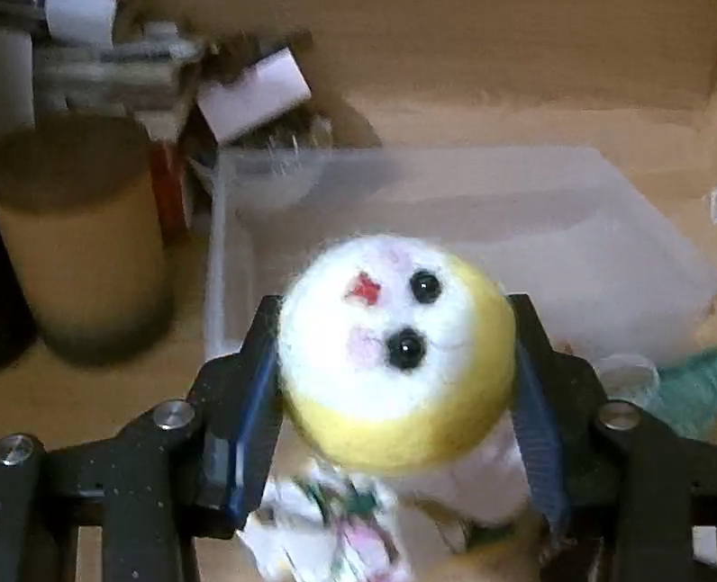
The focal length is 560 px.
depth at the point at <96, 215>:
0.221 metres.
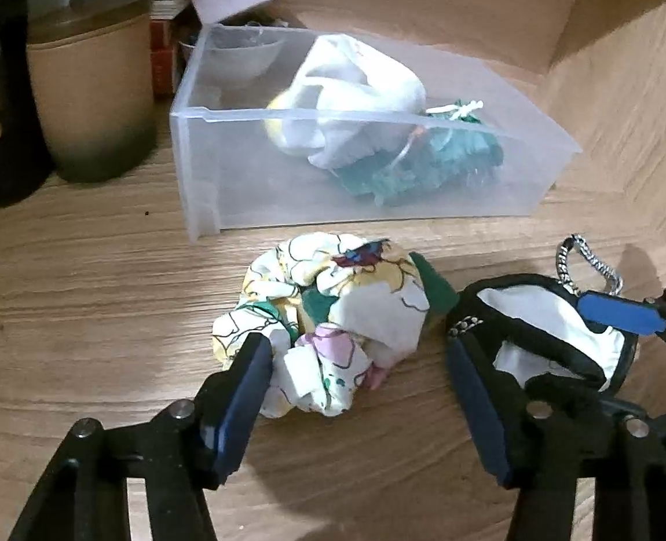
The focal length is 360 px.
depth at the point at <286, 196>:
0.177 metres.
